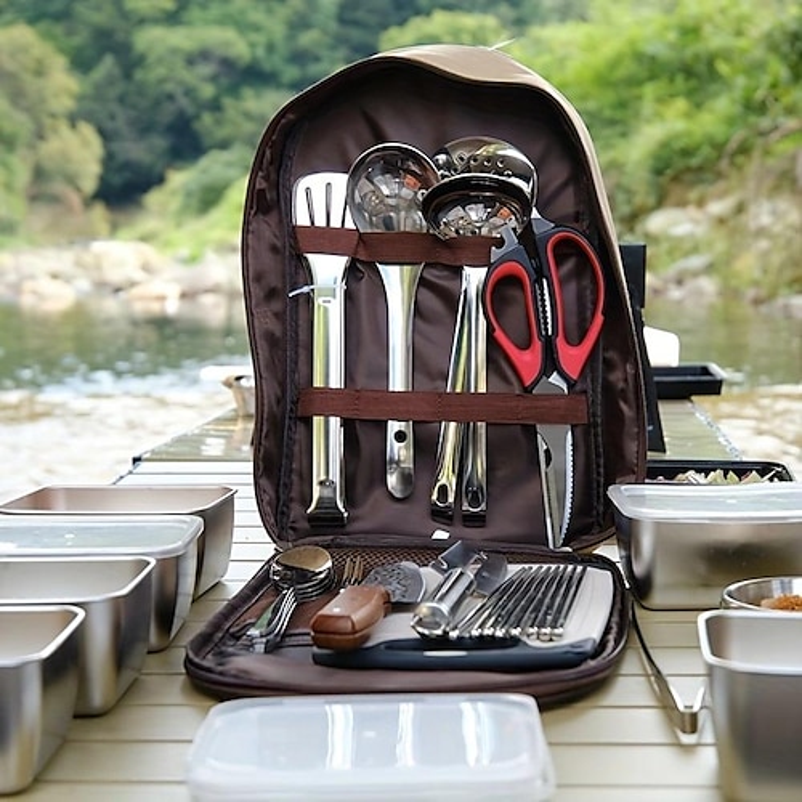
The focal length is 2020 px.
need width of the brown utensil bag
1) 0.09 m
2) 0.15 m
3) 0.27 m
3)
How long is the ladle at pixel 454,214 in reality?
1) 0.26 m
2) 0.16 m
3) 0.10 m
1)
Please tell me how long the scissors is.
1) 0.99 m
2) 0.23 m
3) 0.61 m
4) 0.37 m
2)
